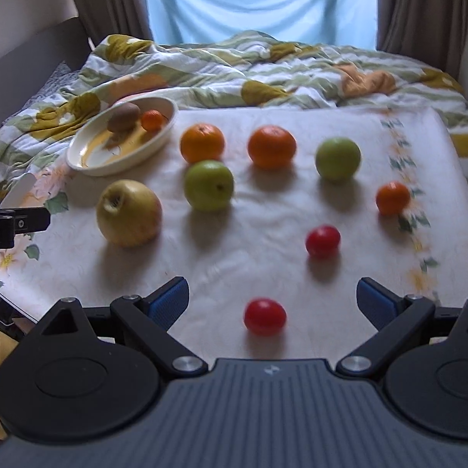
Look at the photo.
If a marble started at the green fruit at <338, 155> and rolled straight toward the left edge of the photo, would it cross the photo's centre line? yes
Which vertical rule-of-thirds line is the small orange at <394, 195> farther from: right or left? left
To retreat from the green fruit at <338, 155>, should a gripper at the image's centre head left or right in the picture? left
